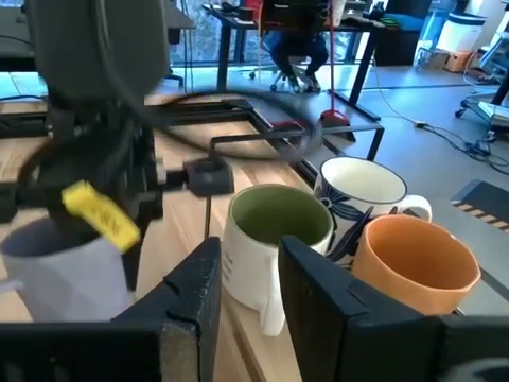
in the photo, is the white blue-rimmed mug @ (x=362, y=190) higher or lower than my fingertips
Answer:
higher
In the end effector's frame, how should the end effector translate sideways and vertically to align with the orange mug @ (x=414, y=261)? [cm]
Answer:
right by 16.9 cm, then down by 11.5 cm
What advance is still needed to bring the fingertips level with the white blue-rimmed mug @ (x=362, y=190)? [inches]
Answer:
approximately 8.5 in
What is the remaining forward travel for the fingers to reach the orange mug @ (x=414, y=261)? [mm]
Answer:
approximately 177 mm
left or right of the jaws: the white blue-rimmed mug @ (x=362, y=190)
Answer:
right
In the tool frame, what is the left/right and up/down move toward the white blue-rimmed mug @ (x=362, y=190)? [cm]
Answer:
right by 12.8 cm, then down by 6.0 cm
